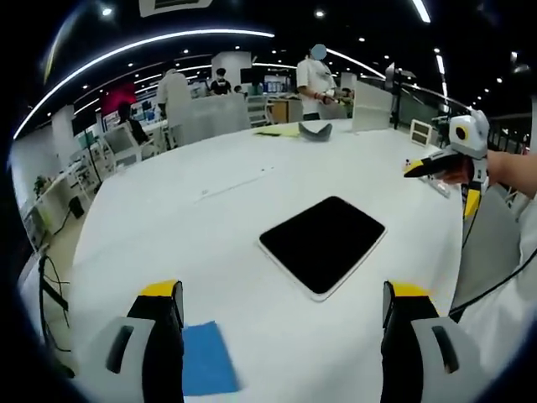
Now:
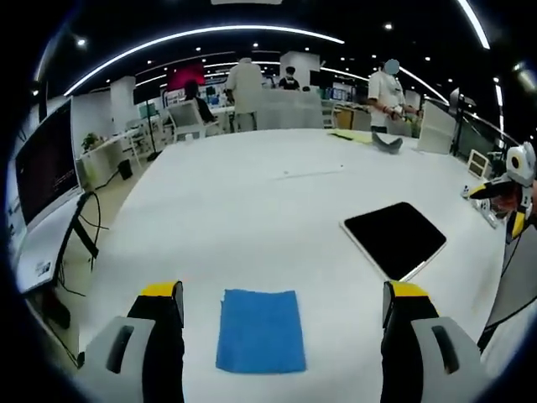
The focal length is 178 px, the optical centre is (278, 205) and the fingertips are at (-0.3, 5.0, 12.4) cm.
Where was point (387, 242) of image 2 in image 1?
[309, 250]
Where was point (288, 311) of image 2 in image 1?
[212, 340]
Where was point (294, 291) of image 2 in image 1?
[214, 321]
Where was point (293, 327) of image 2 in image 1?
[218, 354]
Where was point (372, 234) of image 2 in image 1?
[292, 244]
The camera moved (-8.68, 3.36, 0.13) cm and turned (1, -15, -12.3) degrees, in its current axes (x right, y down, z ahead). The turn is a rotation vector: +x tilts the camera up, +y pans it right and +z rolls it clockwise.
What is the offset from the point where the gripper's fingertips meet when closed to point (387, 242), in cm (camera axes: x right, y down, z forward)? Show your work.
Same point in image 1: (309, 250)
Lens distortion: too large to triangulate
Estimated depth: about 27.2 cm
Right of the camera: about 19.6 cm
Down from the camera: about 6.6 cm
Offset = (right, down, depth) - fingertips = (19.6, 6.6, 27.2) - (-0.3, 5.0, 12.4) = (19.9, 1.6, 14.8) cm
Between the fingers? no
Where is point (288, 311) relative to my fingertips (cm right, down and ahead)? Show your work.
Same point in image 1: (212, 340)
Lens distortion: too large to triangulate
Estimated depth: about 18.4 cm
Right of the camera: about 1.2 cm
Down from the camera: about 12.5 cm
Offset = (right, down, depth) - fingertips = (1.2, 12.5, 18.4) - (-0.3, 5.0, 12.4) = (1.5, 7.5, 6.0) cm
Between the fingers? no
